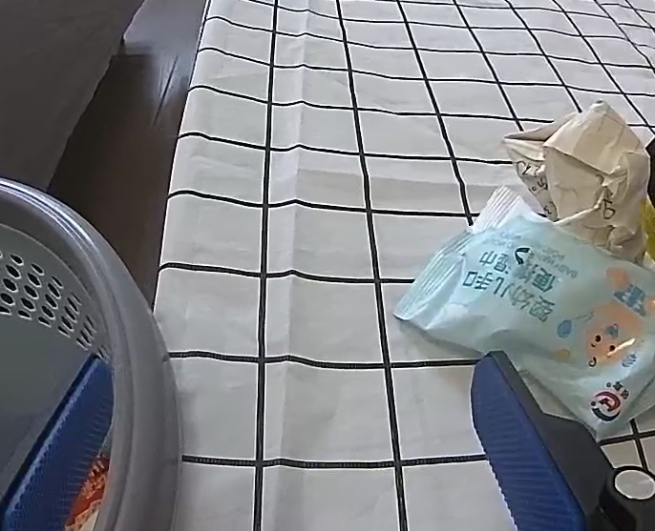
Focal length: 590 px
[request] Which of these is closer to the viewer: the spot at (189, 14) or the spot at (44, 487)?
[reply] The spot at (44, 487).
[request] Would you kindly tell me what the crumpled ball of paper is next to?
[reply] The crumpled paper is next to the light blue packet.
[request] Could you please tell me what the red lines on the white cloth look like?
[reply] The lines on the cloth are actually black, and they form a grid.
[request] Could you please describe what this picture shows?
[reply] A gripper with blue-padded fingers is over a white cloth with a black grid pattern, near a light blue packet with a cartoon baby on it, a crumpled ball of paper and a grey basket.
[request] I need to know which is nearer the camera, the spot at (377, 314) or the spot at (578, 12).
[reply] The spot at (377, 314).
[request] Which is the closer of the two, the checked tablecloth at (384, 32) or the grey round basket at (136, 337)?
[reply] The grey round basket.
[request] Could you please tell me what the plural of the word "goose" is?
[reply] The plural of "goose" is "geese".
